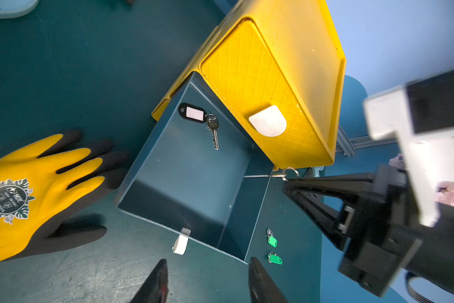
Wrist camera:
left or right from the gripper to the yellow glove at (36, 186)	Left.
remaining stroke from fingertips to the yellow glove	93 millimetres.
